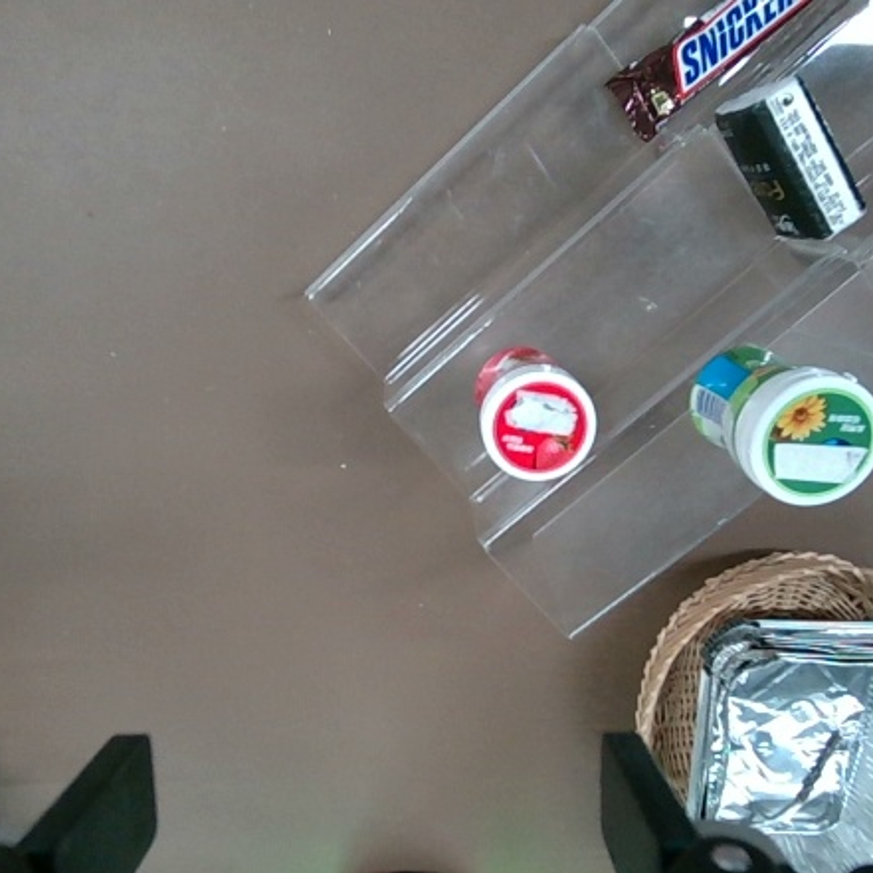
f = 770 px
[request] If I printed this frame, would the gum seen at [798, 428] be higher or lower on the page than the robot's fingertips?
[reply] higher
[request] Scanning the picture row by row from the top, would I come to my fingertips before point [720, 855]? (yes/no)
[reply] yes
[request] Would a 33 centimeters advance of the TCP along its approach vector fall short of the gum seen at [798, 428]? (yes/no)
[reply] no
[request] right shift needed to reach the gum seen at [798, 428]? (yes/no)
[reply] yes
